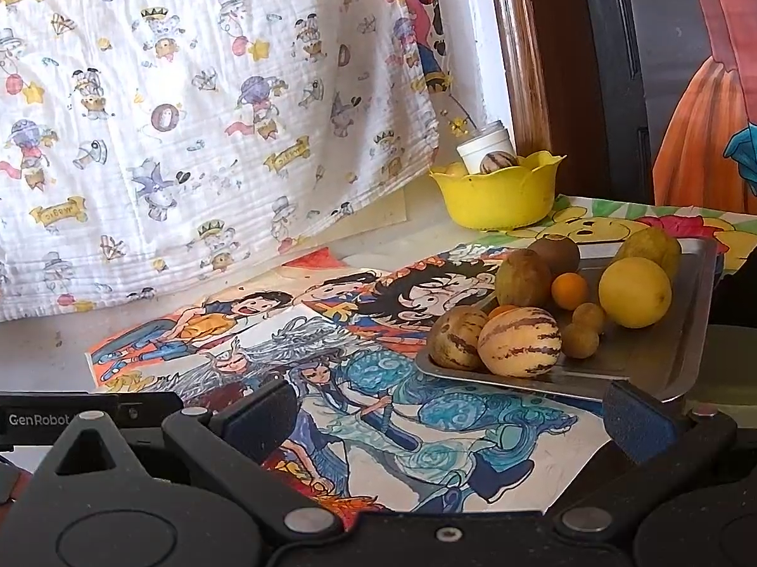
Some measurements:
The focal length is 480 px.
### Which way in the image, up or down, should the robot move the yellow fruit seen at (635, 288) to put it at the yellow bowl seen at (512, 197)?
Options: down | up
up

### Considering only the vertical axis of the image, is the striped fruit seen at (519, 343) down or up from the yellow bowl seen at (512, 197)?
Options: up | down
down

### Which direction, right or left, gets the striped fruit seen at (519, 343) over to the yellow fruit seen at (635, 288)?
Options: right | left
right

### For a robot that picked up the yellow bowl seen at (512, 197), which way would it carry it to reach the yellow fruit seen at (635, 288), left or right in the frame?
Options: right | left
right

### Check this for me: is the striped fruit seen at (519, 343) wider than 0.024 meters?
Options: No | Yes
Yes

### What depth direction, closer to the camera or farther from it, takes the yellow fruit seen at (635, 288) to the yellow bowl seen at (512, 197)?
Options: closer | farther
farther

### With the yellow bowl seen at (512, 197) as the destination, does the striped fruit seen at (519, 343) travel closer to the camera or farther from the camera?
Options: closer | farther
farther

